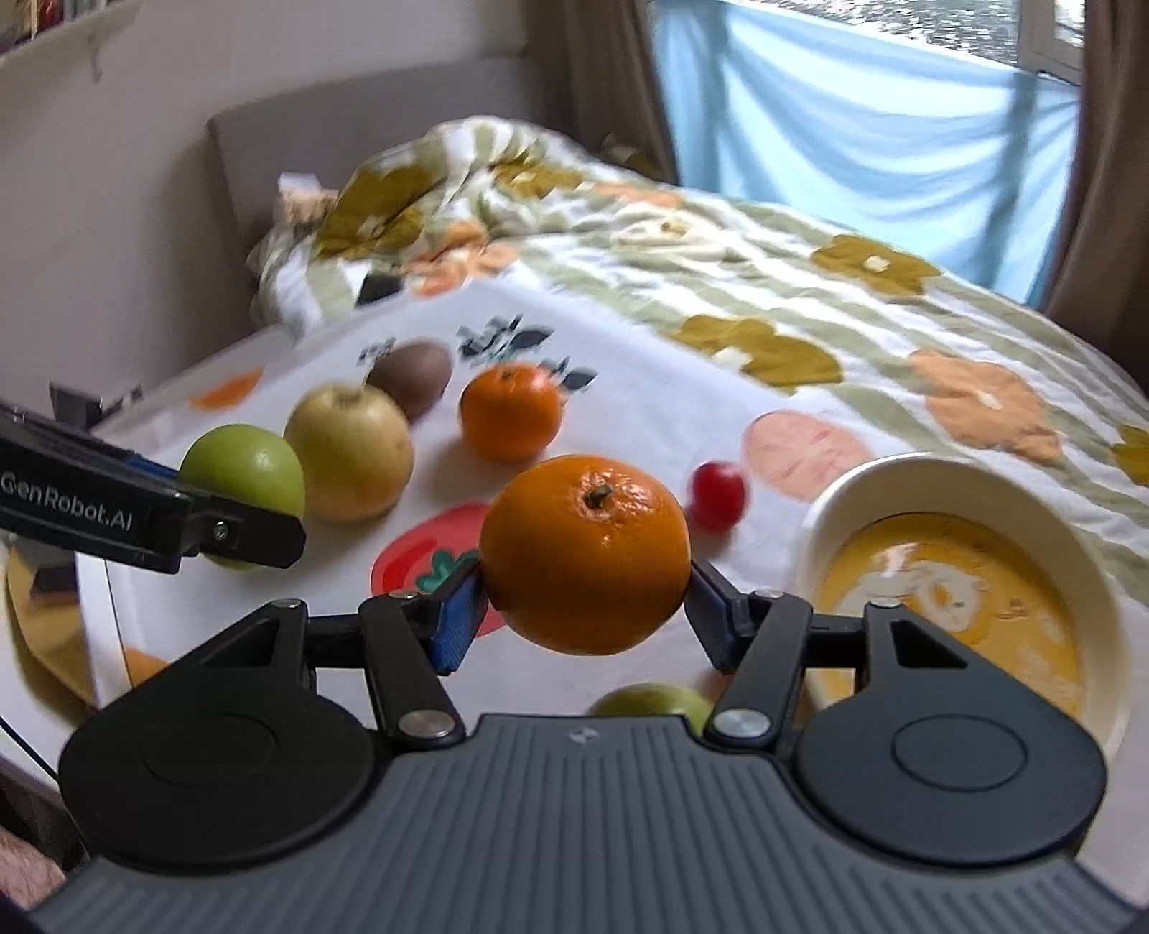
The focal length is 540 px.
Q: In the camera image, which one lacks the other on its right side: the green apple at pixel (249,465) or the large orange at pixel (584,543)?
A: the large orange
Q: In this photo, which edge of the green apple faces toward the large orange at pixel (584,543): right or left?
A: right
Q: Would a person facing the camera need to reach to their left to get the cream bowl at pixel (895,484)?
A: yes
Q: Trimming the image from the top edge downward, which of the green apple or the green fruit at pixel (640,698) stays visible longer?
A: the green fruit
